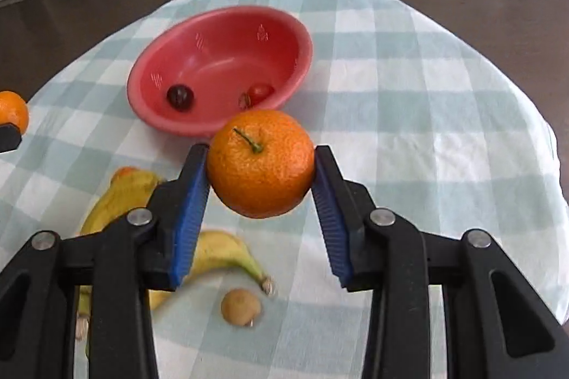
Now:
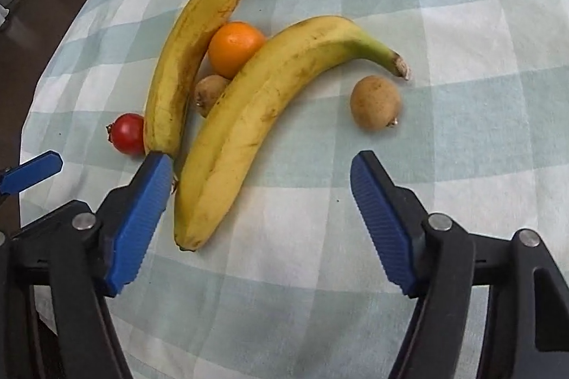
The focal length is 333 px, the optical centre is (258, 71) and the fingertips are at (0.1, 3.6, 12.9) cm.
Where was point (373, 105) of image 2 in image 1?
[236, 312]
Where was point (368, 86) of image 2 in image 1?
[234, 299]
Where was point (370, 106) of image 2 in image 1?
[233, 313]
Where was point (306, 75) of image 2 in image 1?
[195, 274]
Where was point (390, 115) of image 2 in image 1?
[247, 320]
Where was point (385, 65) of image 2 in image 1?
[256, 281]
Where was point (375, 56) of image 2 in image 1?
[249, 273]
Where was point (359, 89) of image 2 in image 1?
[229, 297]
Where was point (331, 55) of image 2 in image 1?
[217, 264]
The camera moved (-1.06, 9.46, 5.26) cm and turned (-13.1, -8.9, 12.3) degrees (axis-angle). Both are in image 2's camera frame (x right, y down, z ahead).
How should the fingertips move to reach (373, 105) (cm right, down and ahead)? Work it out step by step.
In image 1: (236, 312)
Lens distortion: too large to triangulate
Depth ≈ 15.0 cm
Right of the camera ≈ 5.4 cm
Down from the camera ≈ 1.6 cm
From the fingertips = (right, down, depth) - fingertips = (5.4, 1.6, 15.0) - (0.1, 3.6, 12.9) = (5.3, -2.0, 2.1) cm
Would closing now pinch that exact spot? no
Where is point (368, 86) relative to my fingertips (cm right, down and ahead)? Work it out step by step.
In image 1: (234, 299)
Lens distortion: too large to triangulate
Depth ≈ 15.5 cm
Right of the camera ≈ 5.3 cm
Down from the camera ≈ 0.7 cm
From the fingertips = (right, down, depth) - fingertips = (5.3, 0.7, 15.5) - (0.1, 3.6, 12.9) = (5.2, -2.9, 2.6) cm
Would closing now pinch that exact spot? no
